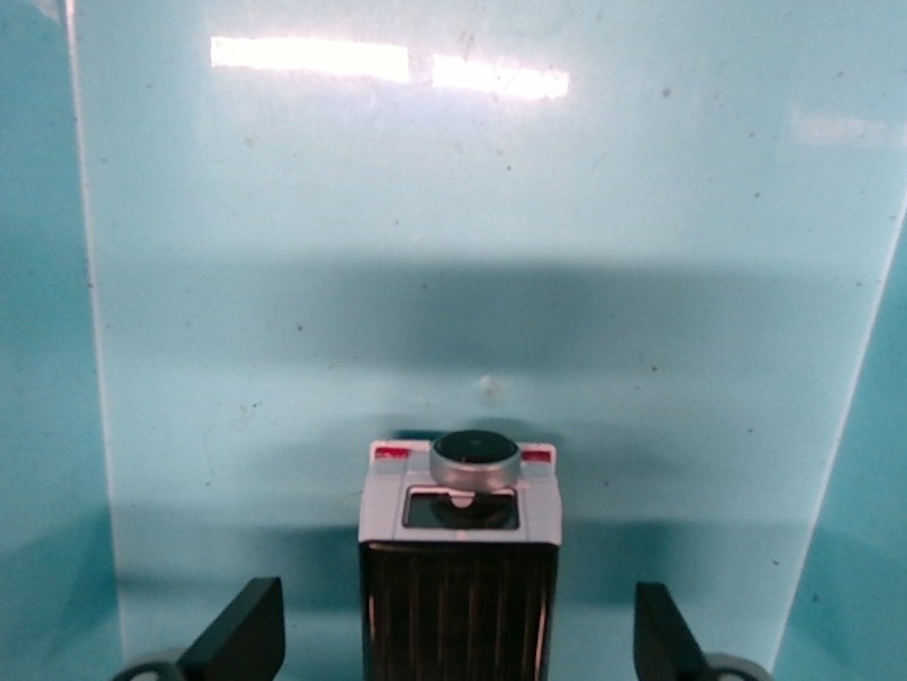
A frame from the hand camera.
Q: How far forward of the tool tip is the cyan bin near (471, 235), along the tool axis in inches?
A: 0.2 inches
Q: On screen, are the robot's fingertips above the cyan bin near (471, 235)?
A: no
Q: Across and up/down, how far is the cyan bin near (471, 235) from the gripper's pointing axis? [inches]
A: 0.1 inches right; 3.8 inches up
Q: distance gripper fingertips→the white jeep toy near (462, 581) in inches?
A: 1.4 inches
